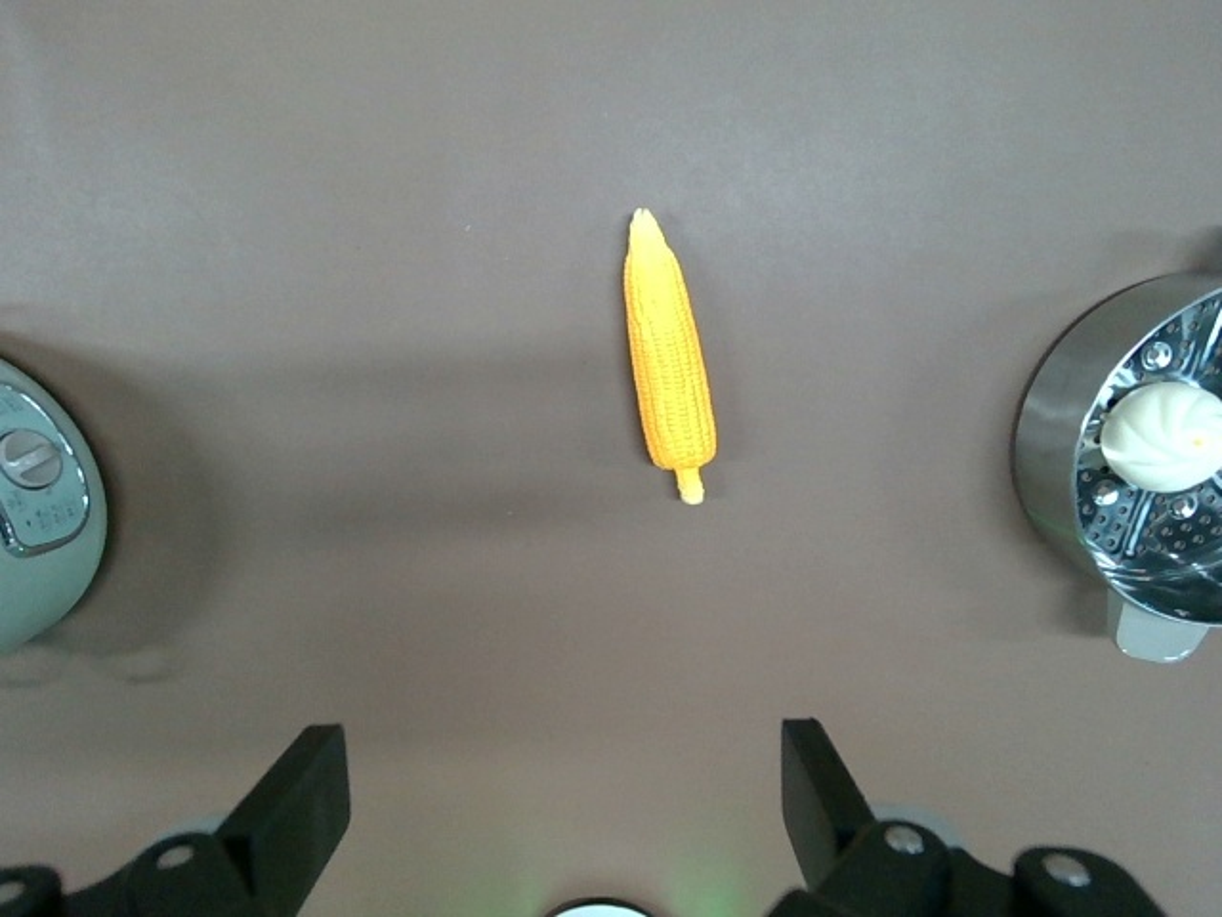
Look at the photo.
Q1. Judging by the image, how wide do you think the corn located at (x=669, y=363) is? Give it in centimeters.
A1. Approximately 4.9 cm.

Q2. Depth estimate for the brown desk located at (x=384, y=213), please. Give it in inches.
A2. Approximately 20.4 in.

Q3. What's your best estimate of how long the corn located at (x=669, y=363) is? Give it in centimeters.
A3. Approximately 20.9 cm.

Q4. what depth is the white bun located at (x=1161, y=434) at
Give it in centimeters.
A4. Approximately 51.3 cm.

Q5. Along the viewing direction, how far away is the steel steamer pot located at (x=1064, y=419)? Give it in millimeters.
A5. Approximately 488 mm.

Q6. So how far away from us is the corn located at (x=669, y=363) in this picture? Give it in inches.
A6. Approximately 19.4 in.

